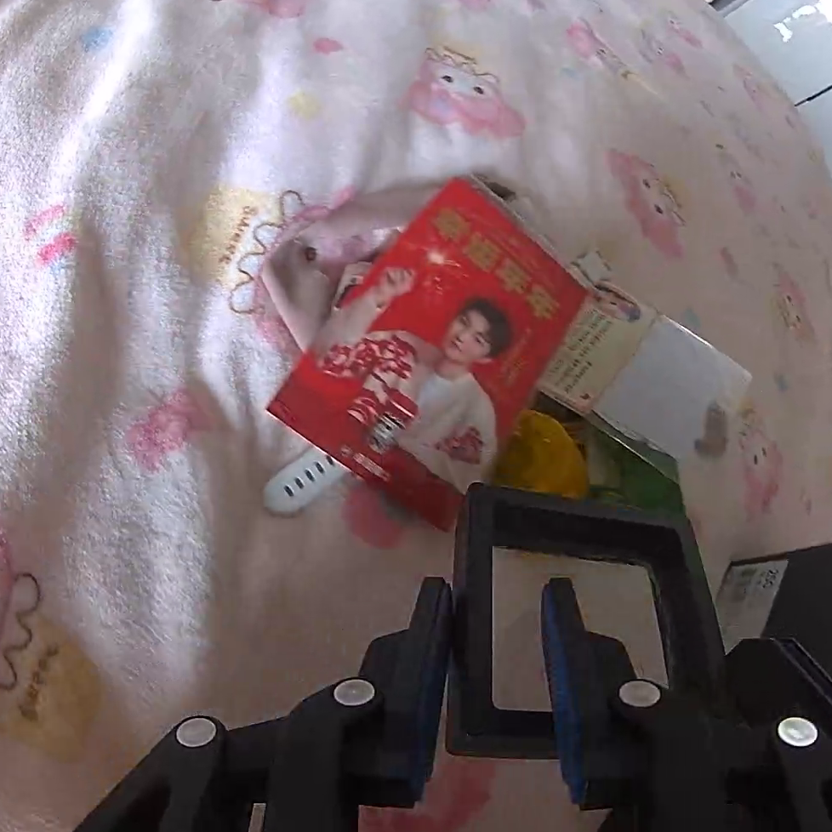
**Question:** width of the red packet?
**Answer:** 0.084 m

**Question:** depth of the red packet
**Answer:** 0.198 m

